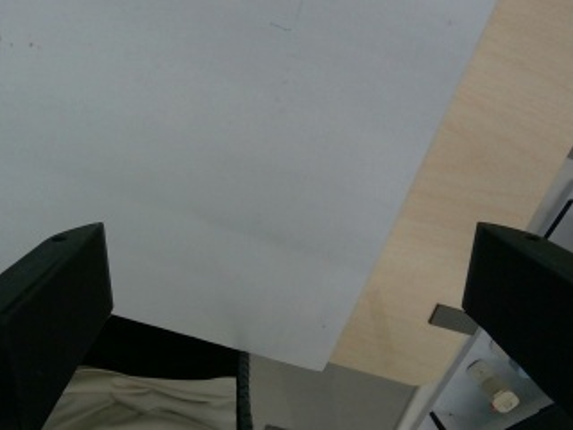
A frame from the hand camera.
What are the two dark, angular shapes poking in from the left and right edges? The gripper's fingers
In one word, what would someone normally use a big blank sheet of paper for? Drawing
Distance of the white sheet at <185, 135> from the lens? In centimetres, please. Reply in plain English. The white sheet at <185, 135> sits about 32.8 centimetres away.
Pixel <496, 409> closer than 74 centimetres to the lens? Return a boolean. false
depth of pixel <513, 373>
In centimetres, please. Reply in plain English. 135.6 centimetres or so.
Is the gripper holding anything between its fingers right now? No, nothing
